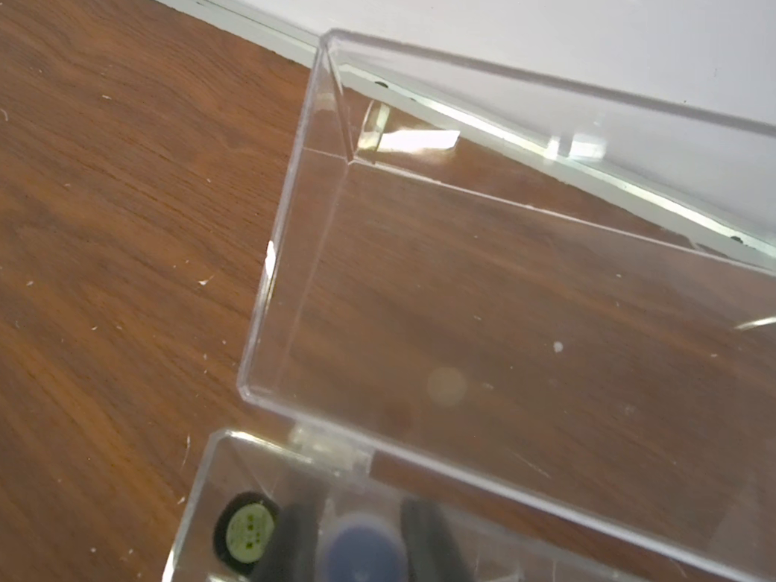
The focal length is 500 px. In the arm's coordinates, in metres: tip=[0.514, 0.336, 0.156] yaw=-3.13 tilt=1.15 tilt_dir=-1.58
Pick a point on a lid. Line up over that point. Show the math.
Lid: pixel (683, 321)
Spot straight below the gripper: (339, 527)
Gap right in the image ~ 0.190 m
Gap up in the image ~ 0.121 m
Image right, in the arm's axes = (cos(yaw), sin(yaw)) = (cos(-3.13), sin(-3.13)) = (-1.000, -0.012)
Image up, in the arm's axes = (-sin(yaw), cos(yaw)) = (0.012, -1.000)
Move = gap right * image right + gap up * image up = 0.190 * (-1.000, -0.012) + 0.121 * (0.012, -1.000) = (-0.189, -0.123) m
Target = tip + move = (0.514, 0.336) + (-0.189, -0.123) = (0.325, 0.213) m
Distance to move = sqrt((-0.189)**2 + (-0.123)**2) = 0.225 m
Lined up before moving (within 0.02 m)? 0.225 >= 0.02, so no
